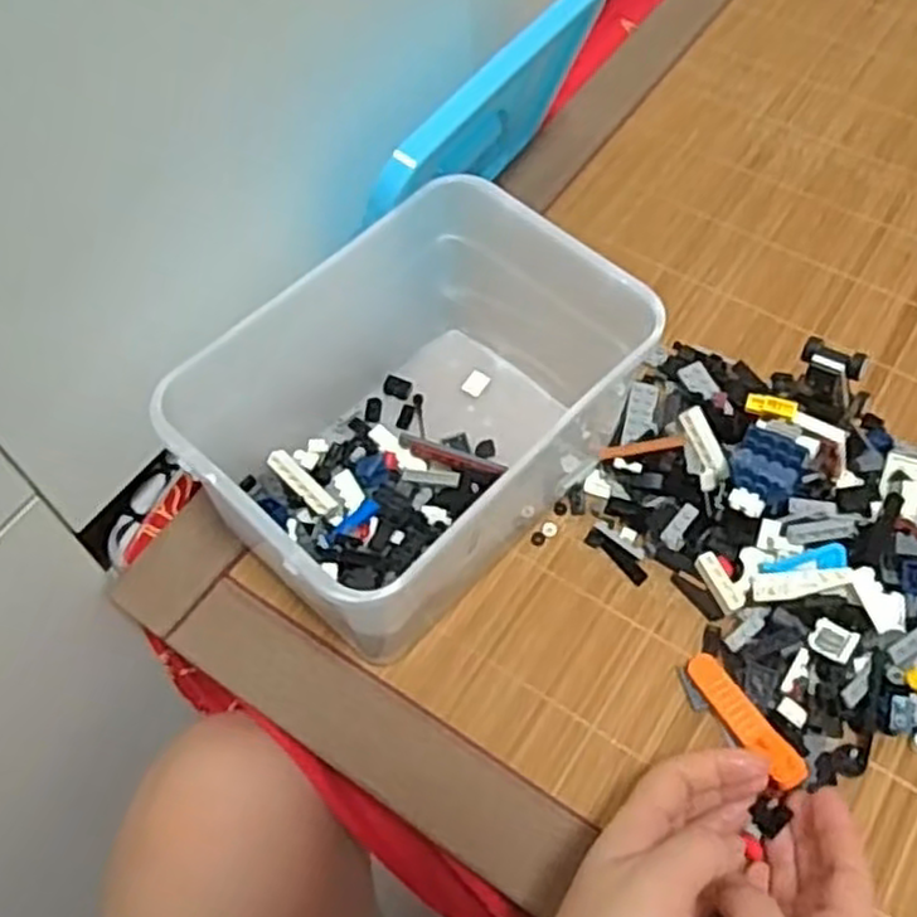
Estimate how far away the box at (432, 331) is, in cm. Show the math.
Endpoints: (571, 236), (253, 554)
Real span: about 23.3 cm
Apparent span = sqrt((571 - 253)^2 + (554 - 236)^2) = 450 px
Focal length: about 900 px
Distance from the camera = focal length * real span / apparent span = 900 * 23.3 / 450 = 46.6 cm
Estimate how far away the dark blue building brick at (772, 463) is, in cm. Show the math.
Endpoints: (729, 452), (796, 491)
Real span: about 3.9 cm
Apparent span = sqrt((796 - 729)^2 + (491 - 452)^2) = 78 px
Distance from the camera = focal length * real span / apparent span = 900 * 3.9 / 78 = 45.0 cm
